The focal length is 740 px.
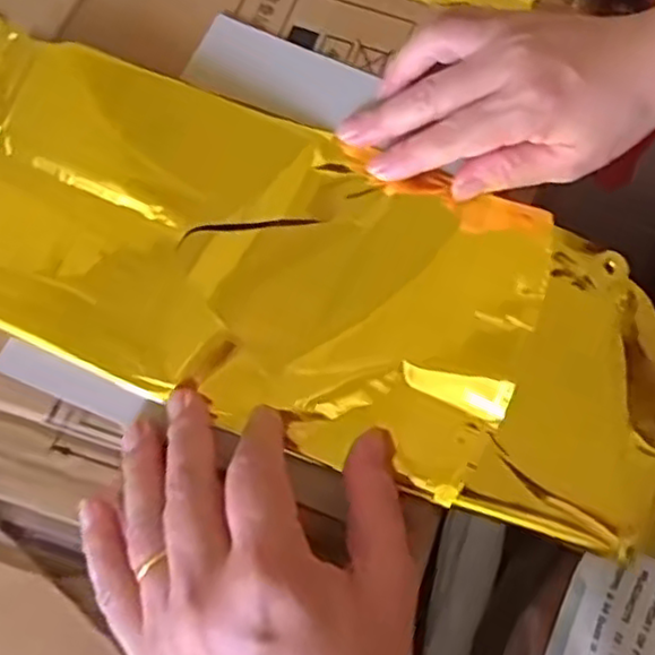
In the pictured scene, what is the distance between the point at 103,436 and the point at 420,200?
0.165m

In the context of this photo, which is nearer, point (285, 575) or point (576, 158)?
point (285, 575)

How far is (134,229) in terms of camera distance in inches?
13.48

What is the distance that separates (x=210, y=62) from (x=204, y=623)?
24.1 cm

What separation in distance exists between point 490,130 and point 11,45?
0.225 meters

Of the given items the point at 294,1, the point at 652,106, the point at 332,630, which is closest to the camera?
the point at 332,630

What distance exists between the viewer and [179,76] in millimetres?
355

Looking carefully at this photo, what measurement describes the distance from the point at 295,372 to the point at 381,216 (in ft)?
0.260

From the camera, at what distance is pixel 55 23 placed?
378mm

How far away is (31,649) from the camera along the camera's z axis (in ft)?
1.028

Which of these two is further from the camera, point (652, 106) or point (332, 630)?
point (652, 106)

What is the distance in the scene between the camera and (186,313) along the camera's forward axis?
333mm

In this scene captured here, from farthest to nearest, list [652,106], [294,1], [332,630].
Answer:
1. [294,1]
2. [652,106]
3. [332,630]

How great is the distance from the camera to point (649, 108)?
301 millimetres

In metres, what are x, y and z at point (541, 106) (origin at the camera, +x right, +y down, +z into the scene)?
(0.091, -0.094, 0.292)

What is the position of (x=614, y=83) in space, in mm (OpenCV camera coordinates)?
(127, -108, 298)

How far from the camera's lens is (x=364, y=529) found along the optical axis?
281 millimetres

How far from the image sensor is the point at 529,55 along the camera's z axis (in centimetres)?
29.2

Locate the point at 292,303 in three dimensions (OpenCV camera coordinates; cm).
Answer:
(-1.3, -1.4, 33.5)

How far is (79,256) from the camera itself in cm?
34.3

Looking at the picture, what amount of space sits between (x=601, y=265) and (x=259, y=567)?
19.2cm

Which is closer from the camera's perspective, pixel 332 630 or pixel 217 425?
pixel 332 630

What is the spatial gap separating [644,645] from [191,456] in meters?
0.211
